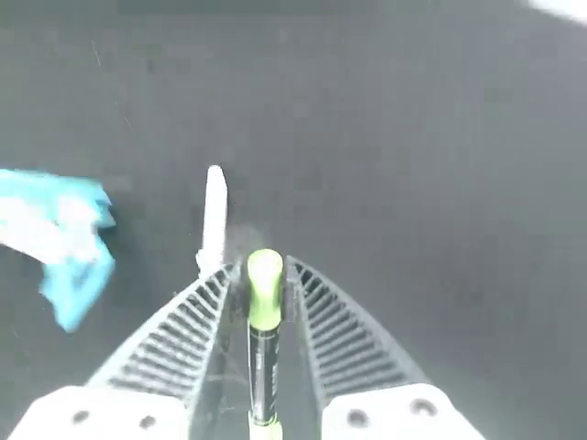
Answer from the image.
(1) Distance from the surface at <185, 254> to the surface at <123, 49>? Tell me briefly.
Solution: Best guess: 6.9 inches.
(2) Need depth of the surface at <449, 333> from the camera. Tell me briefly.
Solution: Approximately 12.1 inches.
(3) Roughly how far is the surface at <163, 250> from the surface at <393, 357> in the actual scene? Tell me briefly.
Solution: They're about 9.4 inches apart.
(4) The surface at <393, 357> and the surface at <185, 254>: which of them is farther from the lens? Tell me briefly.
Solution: That would be the surface at <185, 254>.
